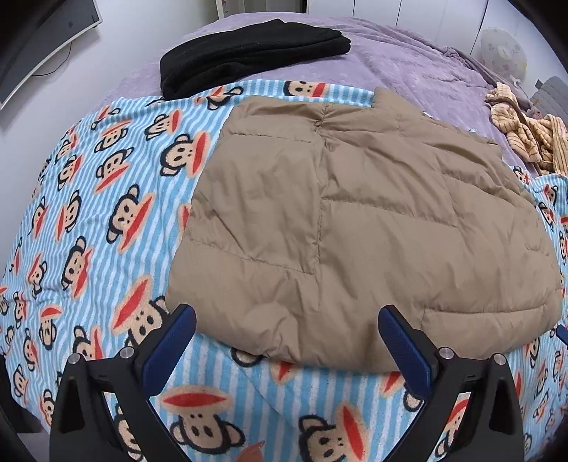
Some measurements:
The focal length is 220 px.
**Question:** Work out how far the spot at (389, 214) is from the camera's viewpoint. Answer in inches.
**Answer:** ~5.7 inches

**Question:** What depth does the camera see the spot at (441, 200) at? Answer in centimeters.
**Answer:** ~14.6 centimeters

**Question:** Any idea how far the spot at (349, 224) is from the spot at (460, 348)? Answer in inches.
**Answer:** ~5.3 inches

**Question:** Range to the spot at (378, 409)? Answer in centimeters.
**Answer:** ~14.4 centimeters

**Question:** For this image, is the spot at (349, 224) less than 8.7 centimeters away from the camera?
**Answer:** no

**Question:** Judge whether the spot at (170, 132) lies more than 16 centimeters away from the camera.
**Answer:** yes

